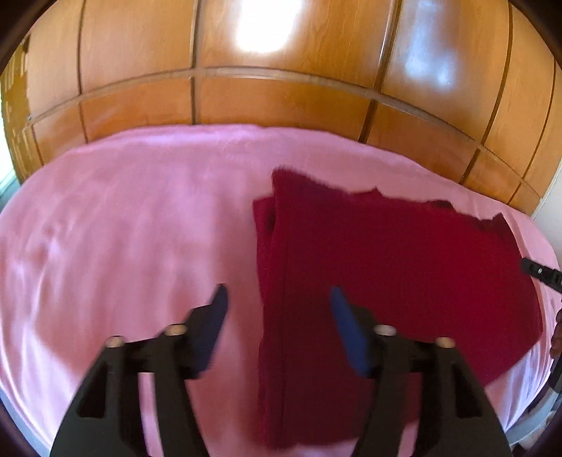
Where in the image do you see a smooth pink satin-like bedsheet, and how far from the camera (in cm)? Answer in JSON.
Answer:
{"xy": [133, 225], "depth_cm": 20.6}

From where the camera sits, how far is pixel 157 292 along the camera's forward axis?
0.16 metres

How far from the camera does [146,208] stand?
0.23m

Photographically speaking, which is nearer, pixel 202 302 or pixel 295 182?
pixel 202 302

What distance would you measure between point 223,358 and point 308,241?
0.388 feet

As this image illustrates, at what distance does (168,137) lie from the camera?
0.36 metres

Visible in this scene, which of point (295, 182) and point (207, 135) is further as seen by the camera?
point (207, 135)

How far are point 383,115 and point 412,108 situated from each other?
0.267 ft

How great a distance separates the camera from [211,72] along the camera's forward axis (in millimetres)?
345

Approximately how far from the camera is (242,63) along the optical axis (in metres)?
0.34

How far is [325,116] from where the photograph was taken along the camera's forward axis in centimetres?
42.0

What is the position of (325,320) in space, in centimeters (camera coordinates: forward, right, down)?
(14.6, 3.2, 6.4)

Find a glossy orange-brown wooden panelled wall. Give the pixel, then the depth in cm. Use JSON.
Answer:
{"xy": [281, 95], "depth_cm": 38.9}

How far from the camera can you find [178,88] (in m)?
0.36

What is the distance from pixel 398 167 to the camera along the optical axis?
405mm

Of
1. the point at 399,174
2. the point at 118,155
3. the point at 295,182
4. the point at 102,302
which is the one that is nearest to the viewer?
the point at 102,302

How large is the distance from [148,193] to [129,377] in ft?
0.83

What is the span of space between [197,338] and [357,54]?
0.51m

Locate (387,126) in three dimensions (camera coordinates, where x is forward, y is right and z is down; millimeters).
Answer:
(421, 250, -254)
